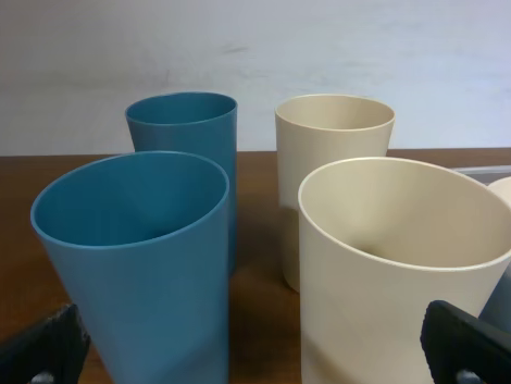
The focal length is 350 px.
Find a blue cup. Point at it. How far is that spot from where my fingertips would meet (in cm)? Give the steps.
Where the fingertips would meet: at (253, 321), depth ≈ 9.5 cm
Blue cup: at (129, 215), depth ≈ 20.9 cm
Forward = object depth − fingertip depth = 20.9 − 9.5 = 11.4 cm
Right of the fingertips ≈ -7.4 cm
Down from the fingertips ≈ -2.2 cm
Total distance = √(forward² + right² + down²) = √(11.4² + (-7.4)² + (-2.2)²) = 13.8 cm
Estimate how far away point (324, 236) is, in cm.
13.1
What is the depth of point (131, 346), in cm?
15.8
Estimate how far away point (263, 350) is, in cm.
27.9
